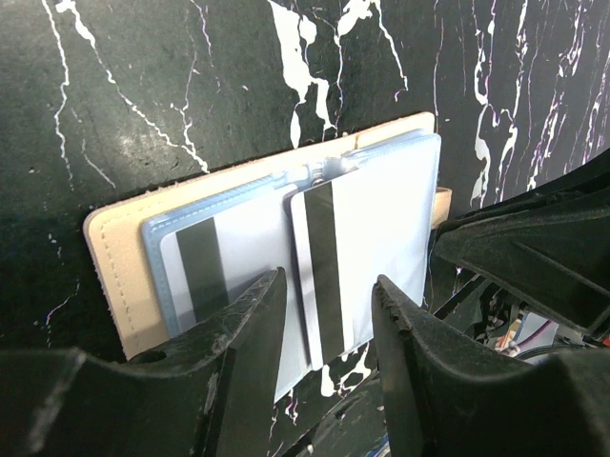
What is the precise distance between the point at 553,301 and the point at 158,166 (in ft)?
0.597

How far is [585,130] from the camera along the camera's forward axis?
1.354ft

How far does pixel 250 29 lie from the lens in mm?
123

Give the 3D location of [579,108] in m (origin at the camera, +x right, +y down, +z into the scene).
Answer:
(0.263, -0.115, 0.375)

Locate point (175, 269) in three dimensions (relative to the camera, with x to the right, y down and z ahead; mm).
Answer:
(-38, 12, 124)

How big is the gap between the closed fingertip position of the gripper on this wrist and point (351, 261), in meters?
0.031

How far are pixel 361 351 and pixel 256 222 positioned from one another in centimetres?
12.1

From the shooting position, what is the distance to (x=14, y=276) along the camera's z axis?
0.101m

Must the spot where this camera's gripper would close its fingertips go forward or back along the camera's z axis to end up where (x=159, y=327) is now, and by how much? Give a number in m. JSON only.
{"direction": "back", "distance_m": 0.021}

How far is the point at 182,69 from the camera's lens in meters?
0.113

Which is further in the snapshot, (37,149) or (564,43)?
(564,43)

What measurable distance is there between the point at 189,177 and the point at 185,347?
0.057 metres

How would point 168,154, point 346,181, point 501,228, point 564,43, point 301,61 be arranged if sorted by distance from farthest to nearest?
point 564,43 > point 501,228 > point 346,181 > point 301,61 > point 168,154

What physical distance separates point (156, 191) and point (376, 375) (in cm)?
18.8

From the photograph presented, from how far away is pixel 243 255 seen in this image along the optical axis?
0.140 meters

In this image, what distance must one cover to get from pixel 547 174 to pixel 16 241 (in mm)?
396

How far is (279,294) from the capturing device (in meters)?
0.139

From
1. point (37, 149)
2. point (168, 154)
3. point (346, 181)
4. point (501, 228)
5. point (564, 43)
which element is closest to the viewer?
point (37, 149)

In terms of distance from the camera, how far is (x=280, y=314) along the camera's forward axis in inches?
5.51

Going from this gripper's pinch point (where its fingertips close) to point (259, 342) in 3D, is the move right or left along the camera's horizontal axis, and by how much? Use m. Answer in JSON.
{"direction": "left", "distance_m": 0.019}

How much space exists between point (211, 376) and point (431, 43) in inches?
6.95

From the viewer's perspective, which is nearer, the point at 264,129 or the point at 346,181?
the point at 264,129

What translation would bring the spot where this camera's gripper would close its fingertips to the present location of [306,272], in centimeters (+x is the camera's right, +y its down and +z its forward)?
(-0.7, -0.2, 1.2)

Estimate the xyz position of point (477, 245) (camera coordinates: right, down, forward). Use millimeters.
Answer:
(84, 8, 195)

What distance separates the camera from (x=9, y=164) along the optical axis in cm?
9.4

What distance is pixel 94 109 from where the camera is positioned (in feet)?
0.335

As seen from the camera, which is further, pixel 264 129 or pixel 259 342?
pixel 264 129
